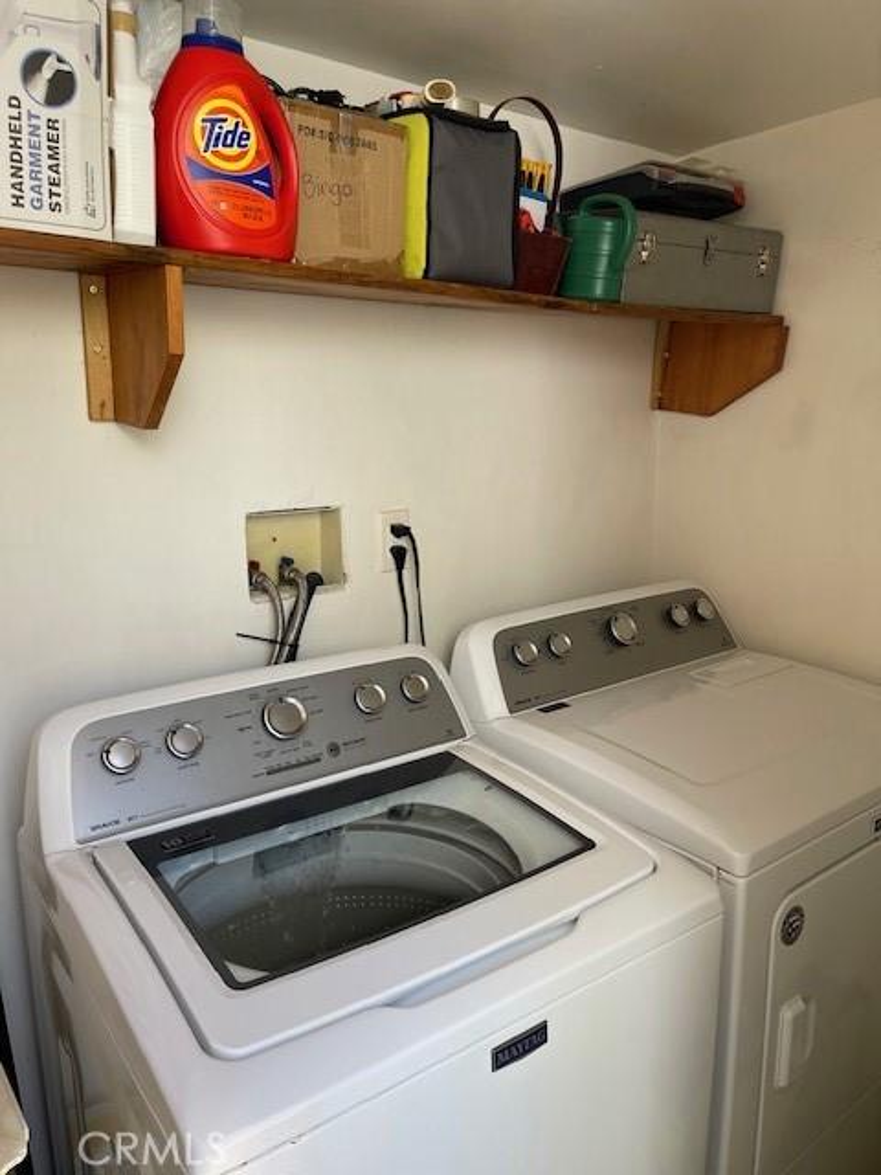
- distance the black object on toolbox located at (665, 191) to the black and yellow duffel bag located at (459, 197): 50 centimetres
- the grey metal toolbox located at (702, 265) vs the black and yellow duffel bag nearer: the black and yellow duffel bag
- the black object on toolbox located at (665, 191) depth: 208 centimetres
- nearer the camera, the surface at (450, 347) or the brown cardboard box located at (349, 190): the brown cardboard box located at (349, 190)
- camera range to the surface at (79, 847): 159 centimetres
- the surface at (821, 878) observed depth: 171 centimetres
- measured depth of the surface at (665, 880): 158 centimetres
